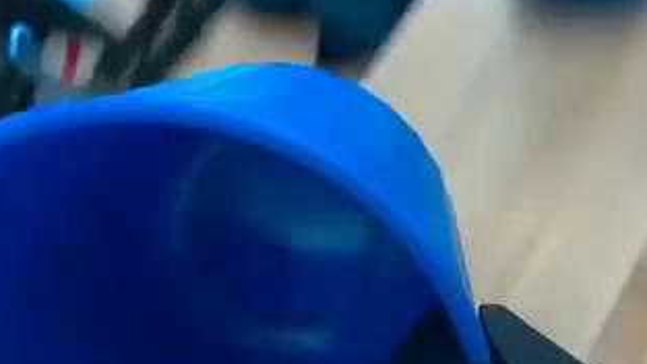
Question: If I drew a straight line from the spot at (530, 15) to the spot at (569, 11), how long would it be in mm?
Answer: ~26 millimeters.

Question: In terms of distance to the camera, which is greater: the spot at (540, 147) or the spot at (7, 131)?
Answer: The spot at (540, 147).

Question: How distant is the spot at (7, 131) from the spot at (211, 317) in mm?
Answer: ~86 millimeters.

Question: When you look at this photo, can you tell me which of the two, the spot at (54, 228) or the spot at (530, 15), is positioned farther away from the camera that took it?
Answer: The spot at (530, 15).

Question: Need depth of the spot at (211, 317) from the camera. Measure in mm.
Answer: ~166 millimeters.

